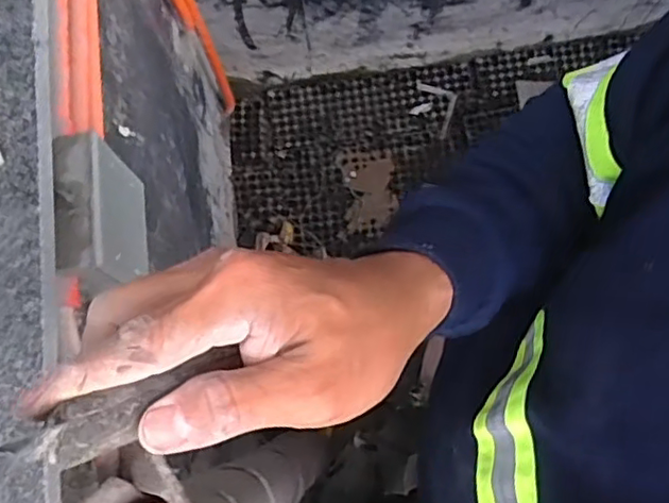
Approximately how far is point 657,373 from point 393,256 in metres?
0.112

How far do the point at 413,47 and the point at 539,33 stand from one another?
1.023 ft

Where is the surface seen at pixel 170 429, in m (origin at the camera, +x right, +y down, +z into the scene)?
(-0.055, 0.059, 0.218)

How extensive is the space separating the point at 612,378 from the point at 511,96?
1491mm

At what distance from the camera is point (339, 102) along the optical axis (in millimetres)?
1675

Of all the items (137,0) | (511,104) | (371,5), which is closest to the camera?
(137,0)

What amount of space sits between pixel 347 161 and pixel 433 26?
0.369 m

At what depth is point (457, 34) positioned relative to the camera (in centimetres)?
159.0

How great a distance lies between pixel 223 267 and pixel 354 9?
1.332 meters

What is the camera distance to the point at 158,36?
3.602 feet

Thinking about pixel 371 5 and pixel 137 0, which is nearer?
pixel 137 0

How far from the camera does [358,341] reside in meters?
0.242

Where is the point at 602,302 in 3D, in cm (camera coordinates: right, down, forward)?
(11.0, 2.1, 26.9)

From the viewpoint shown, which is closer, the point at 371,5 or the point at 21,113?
the point at 21,113

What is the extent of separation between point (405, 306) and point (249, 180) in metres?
1.403

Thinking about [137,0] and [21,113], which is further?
[137,0]

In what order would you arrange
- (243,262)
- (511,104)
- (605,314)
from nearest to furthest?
(243,262) < (605,314) < (511,104)

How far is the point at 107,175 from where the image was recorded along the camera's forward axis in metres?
0.565

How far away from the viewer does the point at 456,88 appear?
167.4 centimetres

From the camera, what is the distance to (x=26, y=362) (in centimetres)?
40.9

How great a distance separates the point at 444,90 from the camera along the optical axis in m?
1.671

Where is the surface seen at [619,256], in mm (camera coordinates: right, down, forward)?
(116, 2, 267)

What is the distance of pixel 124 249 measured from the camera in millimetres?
575
